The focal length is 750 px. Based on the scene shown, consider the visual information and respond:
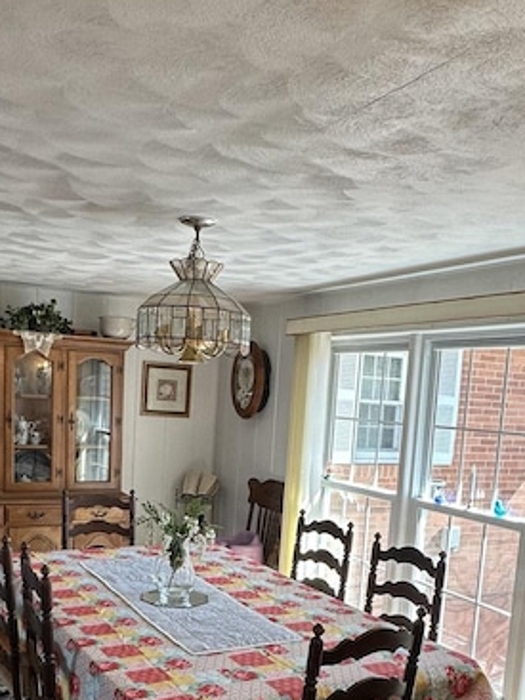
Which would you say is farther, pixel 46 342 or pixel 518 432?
pixel 46 342

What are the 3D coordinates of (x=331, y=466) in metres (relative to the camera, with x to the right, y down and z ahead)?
(0.43, 0.77, 4.71)

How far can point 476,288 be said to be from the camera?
12.1 ft

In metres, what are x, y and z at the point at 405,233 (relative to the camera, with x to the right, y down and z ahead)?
(0.57, -0.43, 3.15)

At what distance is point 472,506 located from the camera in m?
3.65

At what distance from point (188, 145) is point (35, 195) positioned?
86cm

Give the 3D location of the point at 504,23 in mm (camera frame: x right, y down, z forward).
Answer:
(420, -548, 1451)

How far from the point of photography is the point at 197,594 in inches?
115

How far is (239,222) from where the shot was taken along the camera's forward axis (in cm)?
304

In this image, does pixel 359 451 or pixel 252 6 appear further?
pixel 359 451

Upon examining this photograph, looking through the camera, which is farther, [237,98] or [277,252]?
[277,252]

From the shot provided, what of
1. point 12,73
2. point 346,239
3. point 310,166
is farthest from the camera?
point 346,239

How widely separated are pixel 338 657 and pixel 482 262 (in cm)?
227

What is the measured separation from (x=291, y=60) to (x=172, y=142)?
60 centimetres

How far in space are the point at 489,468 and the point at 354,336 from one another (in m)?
1.32

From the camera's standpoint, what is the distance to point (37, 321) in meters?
4.85

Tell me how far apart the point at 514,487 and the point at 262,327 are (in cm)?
243

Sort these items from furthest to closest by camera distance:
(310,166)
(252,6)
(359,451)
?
(359,451), (310,166), (252,6)

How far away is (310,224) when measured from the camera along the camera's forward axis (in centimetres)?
303

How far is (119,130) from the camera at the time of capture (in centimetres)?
207

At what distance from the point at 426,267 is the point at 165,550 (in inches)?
75.5

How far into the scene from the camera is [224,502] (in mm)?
5644

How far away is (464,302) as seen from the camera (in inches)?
143
